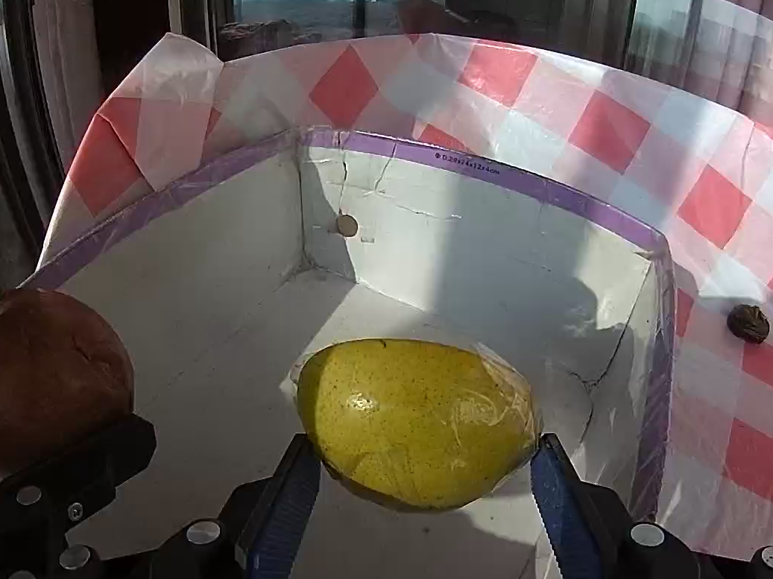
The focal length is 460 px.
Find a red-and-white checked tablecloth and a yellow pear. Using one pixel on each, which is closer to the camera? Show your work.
Red-and-white checked tablecloth: pixel (758, 253), depth ~ 32.1 cm
Yellow pear: pixel (414, 420), depth ~ 9.4 cm
Comparison: 9.4 < 32.1
Closer: yellow pear
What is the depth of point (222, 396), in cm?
26.5
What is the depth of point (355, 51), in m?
0.303
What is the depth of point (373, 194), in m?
0.296
